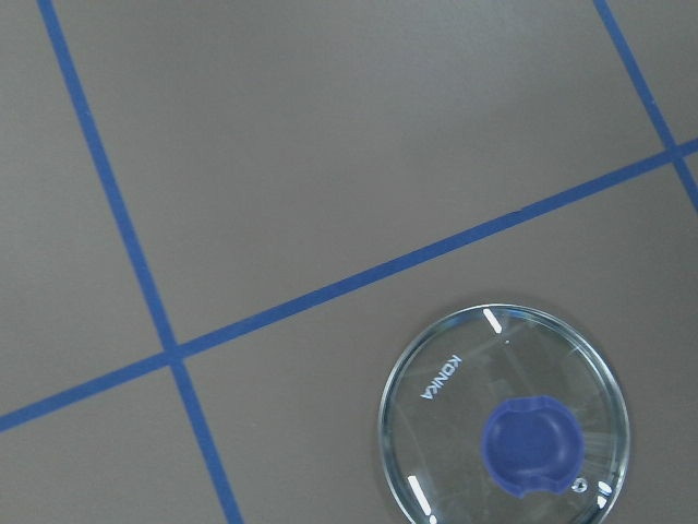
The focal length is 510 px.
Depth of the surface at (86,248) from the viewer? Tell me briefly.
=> 35.8 cm.
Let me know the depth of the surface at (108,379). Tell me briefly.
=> Roughly 34.8 cm.
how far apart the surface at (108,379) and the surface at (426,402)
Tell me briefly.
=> About 22.1 cm, straight-line.
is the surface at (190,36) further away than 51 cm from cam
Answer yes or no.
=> No.
